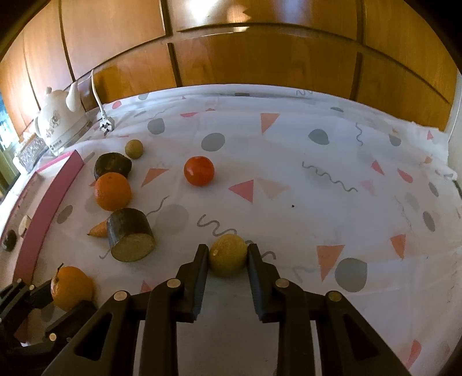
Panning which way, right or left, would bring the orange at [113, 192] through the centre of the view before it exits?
left
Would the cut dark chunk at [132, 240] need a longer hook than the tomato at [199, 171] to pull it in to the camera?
no
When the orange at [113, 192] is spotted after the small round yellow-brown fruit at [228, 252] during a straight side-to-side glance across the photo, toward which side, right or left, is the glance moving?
left
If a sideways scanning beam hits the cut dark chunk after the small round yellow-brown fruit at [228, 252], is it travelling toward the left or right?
left
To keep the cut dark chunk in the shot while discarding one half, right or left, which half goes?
right
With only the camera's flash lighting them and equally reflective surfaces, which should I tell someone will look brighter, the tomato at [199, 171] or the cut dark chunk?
the cut dark chunk
